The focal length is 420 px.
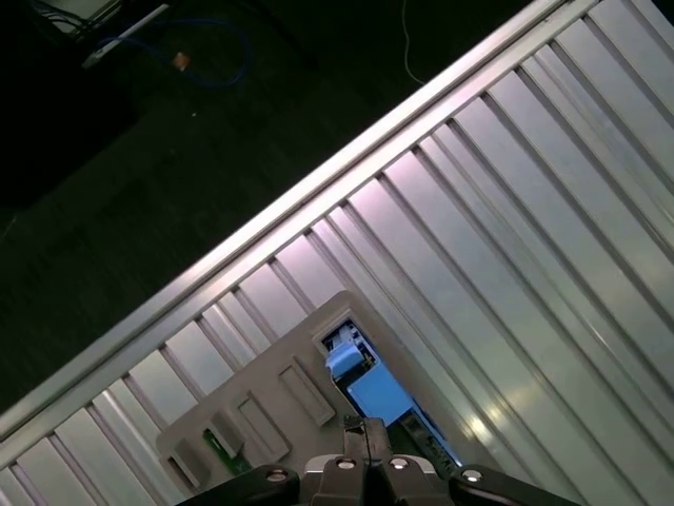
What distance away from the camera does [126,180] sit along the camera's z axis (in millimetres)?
1172

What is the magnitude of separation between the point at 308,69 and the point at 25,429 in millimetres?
1105

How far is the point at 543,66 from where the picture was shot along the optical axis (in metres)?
0.371

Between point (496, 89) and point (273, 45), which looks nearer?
point (496, 89)

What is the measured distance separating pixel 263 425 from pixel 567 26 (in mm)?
438

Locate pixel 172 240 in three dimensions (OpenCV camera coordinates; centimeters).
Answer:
(-46.3, -4.9, 116.4)

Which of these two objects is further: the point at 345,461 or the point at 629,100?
the point at 629,100

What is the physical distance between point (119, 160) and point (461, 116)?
1.098 m

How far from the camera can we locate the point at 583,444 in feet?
1.162

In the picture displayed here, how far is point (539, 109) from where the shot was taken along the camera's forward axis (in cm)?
36.8

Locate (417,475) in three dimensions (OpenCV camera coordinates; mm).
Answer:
(20, 55, 104)

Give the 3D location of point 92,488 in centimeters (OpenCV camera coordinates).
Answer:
(-20.7, 19.4, 34.7)

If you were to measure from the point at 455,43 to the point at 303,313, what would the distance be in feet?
3.746

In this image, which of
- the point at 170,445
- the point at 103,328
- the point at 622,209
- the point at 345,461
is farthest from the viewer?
the point at 103,328

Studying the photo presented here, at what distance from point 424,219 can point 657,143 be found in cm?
21.9

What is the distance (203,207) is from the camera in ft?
3.834

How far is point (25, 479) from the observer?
1.138 feet

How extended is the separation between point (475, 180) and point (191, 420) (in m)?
0.318

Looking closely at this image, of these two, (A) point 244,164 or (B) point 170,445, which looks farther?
(A) point 244,164

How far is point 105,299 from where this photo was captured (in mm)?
1156

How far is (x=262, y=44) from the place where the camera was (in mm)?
1198

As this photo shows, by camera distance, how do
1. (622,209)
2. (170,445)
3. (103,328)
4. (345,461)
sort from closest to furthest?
(345,461) → (170,445) → (622,209) → (103,328)

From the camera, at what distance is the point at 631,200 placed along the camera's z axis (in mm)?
364
